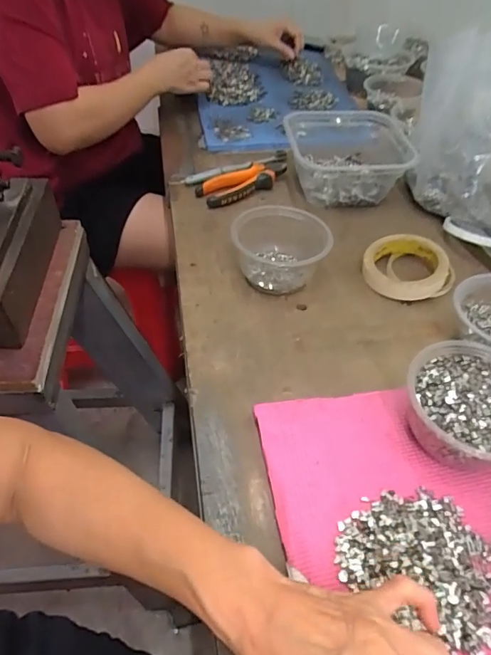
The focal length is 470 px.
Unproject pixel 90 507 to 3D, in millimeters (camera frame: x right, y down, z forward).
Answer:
(-103, 120, 314)

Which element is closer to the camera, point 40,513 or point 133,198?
point 40,513

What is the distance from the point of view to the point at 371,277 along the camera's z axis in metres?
0.572

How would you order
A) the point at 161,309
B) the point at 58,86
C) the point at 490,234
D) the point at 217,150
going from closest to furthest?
the point at 490,234 → the point at 58,86 → the point at 217,150 → the point at 161,309

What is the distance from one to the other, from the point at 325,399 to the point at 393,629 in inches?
8.22

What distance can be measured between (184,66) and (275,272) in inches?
19.29

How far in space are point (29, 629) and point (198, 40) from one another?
3.717 ft

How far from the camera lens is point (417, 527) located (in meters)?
0.367

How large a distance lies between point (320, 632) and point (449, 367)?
0.813ft

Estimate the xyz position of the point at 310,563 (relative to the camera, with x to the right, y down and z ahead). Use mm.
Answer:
(49, 177, 354)

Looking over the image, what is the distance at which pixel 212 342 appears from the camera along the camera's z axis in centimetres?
51.0

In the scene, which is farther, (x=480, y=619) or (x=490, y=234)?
(x=490, y=234)

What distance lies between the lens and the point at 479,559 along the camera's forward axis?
0.355 meters

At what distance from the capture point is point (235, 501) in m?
0.393

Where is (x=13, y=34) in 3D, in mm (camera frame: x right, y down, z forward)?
(-333, -420, 677)

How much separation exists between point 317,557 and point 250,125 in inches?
28.20

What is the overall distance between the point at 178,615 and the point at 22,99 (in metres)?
0.962

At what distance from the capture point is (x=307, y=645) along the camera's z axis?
0.258m

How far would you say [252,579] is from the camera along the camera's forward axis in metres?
0.287

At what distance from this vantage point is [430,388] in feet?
1.322

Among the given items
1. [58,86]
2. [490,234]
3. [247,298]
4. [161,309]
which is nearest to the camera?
[247,298]

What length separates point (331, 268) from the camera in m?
0.601

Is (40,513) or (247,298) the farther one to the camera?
(247,298)
